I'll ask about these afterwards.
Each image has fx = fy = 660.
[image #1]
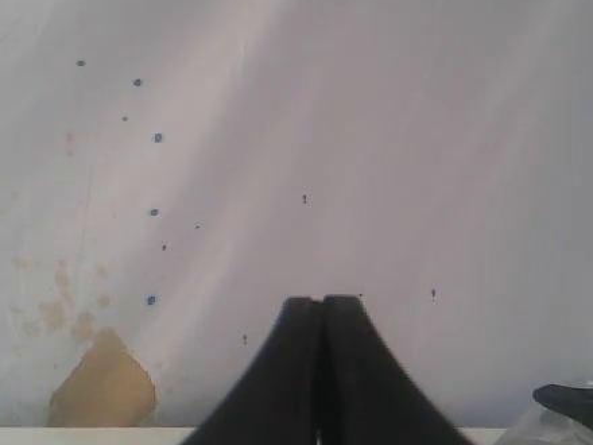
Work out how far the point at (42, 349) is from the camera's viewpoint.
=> 770 mm
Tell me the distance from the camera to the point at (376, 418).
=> 80 mm
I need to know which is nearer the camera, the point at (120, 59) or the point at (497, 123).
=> the point at (120, 59)
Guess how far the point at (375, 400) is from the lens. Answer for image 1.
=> 83 mm
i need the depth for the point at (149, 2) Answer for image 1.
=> 684 mm
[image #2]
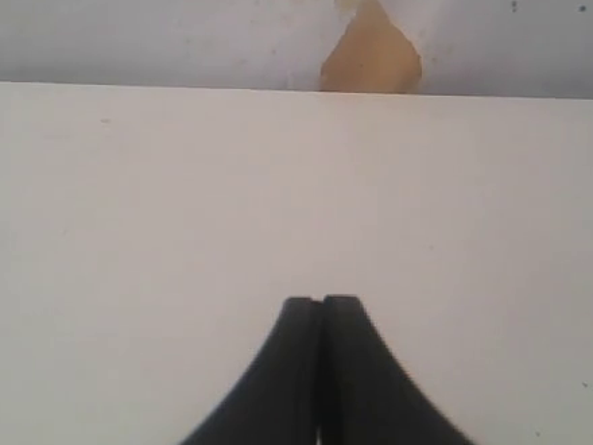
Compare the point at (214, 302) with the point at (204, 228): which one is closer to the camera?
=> the point at (214, 302)
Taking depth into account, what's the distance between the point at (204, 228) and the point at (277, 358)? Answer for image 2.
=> 413 mm
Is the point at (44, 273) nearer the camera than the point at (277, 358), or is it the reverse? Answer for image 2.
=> the point at (277, 358)
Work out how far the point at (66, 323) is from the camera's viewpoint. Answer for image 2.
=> 415 mm
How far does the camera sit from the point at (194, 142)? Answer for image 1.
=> 738 mm
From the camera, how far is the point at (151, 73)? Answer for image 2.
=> 782 mm
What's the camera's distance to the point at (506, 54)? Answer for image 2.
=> 739 mm
